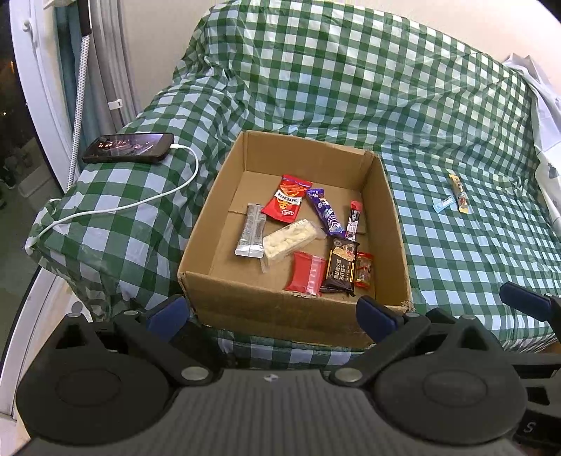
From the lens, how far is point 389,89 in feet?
2.087

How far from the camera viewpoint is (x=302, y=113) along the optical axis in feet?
2.351

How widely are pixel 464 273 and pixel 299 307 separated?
0.417 m

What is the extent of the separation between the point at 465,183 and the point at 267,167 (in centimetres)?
65.0

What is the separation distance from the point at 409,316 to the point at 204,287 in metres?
0.238

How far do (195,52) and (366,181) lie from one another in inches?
26.70

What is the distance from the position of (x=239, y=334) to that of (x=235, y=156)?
31.3cm

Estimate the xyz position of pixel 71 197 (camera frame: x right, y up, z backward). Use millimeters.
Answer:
(-293, 53, -292)

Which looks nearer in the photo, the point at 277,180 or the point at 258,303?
the point at 258,303

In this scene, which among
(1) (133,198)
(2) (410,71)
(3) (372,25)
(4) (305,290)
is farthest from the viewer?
(2) (410,71)

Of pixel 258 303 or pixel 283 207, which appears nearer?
pixel 258 303

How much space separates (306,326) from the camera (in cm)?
32.2

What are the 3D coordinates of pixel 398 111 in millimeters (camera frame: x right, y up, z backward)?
(384, 375, -670)

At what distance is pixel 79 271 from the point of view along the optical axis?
260 mm

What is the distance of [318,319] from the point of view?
0.303 m

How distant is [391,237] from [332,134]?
0.467 m

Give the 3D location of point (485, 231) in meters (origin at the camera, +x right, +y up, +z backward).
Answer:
(0.577, 0.007, -0.535)

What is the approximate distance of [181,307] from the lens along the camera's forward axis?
0.419 ft

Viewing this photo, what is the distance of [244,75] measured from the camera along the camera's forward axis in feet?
2.132

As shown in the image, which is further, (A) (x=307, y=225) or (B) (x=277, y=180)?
(B) (x=277, y=180)

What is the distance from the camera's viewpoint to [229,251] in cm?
42.8

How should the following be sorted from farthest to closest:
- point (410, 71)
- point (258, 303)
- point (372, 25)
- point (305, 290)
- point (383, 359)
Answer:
point (410, 71) → point (372, 25) → point (305, 290) → point (258, 303) → point (383, 359)

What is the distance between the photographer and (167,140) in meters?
0.388
